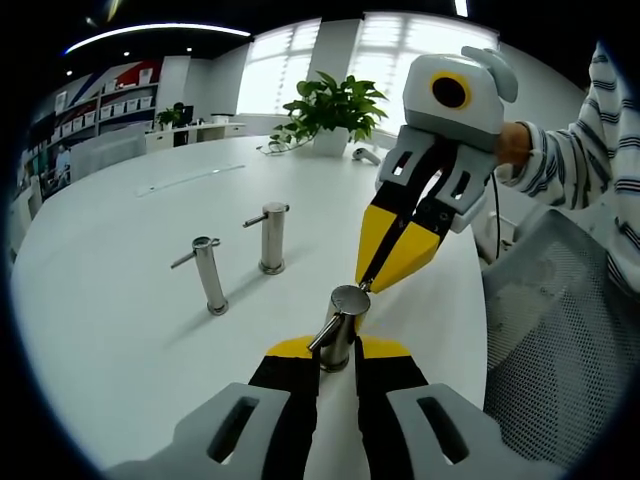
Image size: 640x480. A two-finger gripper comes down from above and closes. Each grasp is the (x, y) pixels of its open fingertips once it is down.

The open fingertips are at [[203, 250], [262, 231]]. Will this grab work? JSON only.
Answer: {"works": false, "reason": "finger_hits_object"}

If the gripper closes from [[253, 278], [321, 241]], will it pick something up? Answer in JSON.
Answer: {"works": false, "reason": "misses"}

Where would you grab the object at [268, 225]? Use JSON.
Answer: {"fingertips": [[248, 231], [298, 243]]}

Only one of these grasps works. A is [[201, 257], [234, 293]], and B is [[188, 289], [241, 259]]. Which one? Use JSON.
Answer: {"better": "A", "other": "finger_hits_object"}

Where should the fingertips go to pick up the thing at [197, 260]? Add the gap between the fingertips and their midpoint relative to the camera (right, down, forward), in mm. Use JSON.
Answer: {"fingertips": [[166, 277], [249, 280]], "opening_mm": 65, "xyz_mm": [-90, 24, 127]}

